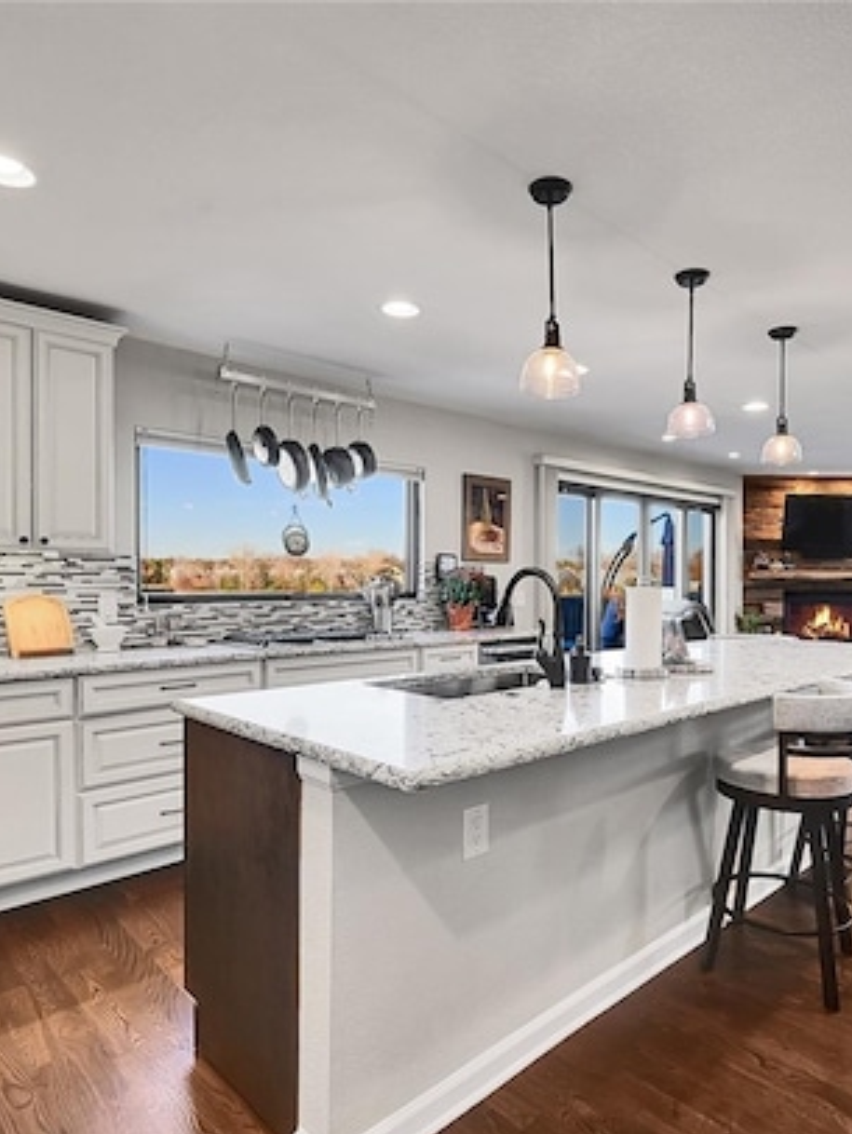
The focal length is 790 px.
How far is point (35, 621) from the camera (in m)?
3.324
